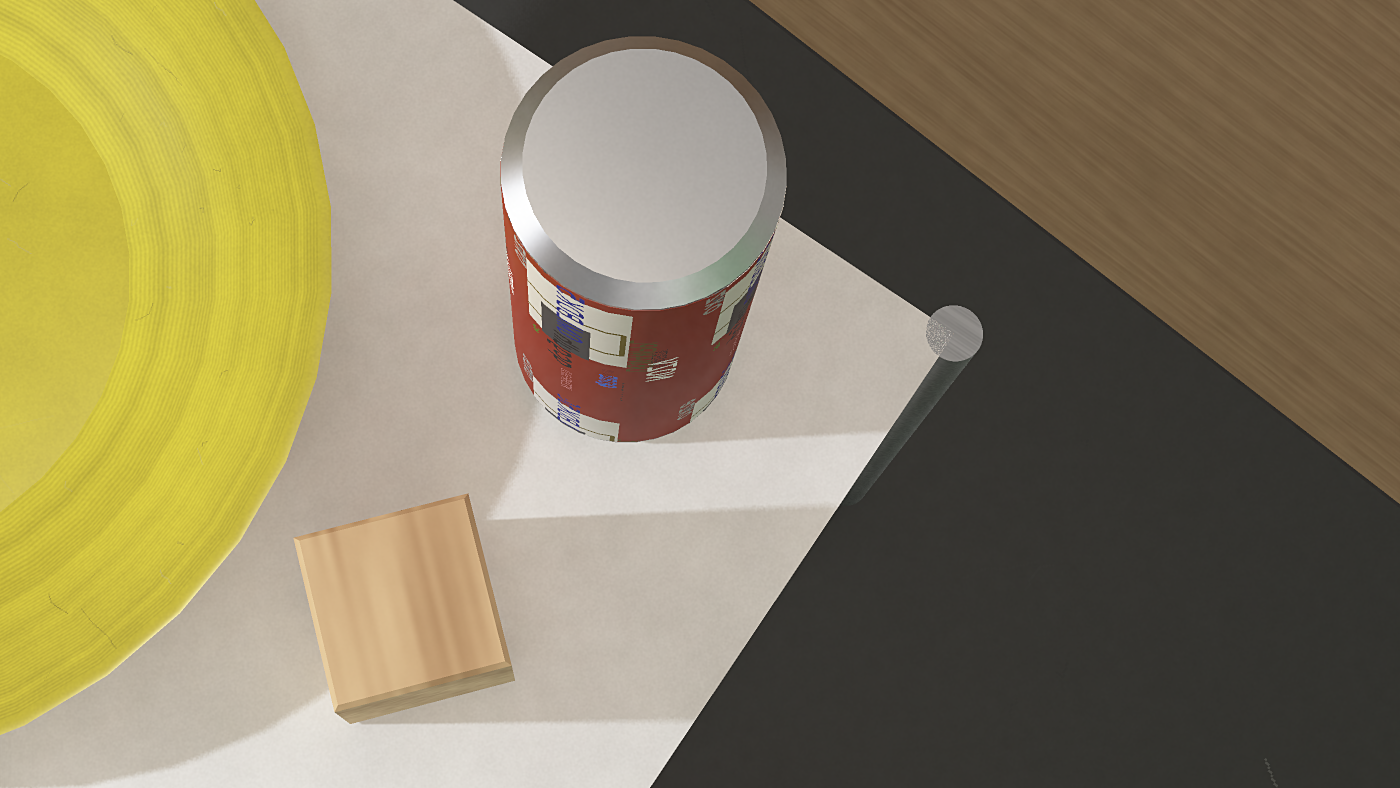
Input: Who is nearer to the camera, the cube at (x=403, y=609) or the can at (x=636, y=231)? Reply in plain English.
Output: That would be the can.
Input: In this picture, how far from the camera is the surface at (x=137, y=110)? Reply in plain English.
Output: Somewhere near 0.534 meters.
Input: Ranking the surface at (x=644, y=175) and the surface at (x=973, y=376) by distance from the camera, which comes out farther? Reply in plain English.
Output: The surface at (x=973, y=376).
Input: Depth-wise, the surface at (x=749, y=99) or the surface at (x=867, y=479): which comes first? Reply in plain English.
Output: Going with the surface at (x=749, y=99).
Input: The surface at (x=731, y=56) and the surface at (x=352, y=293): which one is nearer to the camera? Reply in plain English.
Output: It looks like the surface at (x=352, y=293) is nearer.
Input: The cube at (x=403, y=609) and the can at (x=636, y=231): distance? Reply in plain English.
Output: My estimate is 0.121 meters.
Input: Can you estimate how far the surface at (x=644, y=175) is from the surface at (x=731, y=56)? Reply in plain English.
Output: Around 0.383 meters, point to point.
